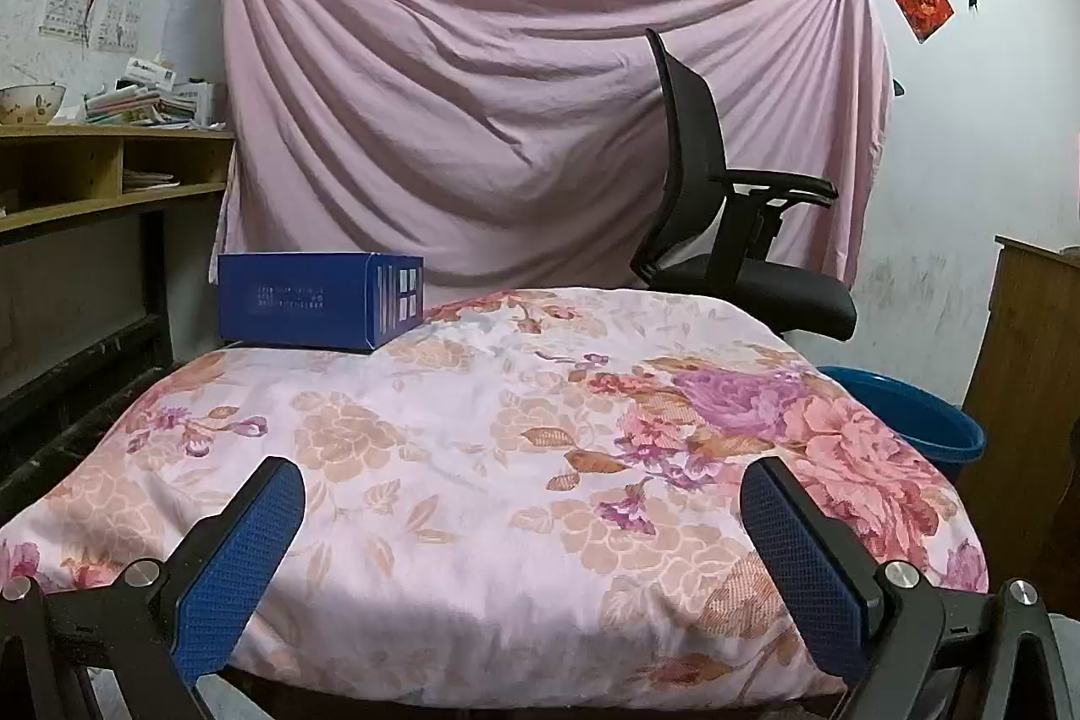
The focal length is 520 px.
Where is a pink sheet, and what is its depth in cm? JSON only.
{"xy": [514, 115], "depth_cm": 123.6}
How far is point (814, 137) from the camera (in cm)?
129.2
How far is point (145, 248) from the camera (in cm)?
127.7
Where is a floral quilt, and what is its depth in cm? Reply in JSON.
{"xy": [479, 488], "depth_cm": 25.1}
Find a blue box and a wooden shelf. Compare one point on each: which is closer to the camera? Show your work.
Blue box: at (318, 300), depth ~ 38.1 cm
Wooden shelf: at (90, 165), depth ~ 70.8 cm
Compare the depths: 38.1 < 70.8
Closer to the camera: blue box
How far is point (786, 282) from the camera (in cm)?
93.6
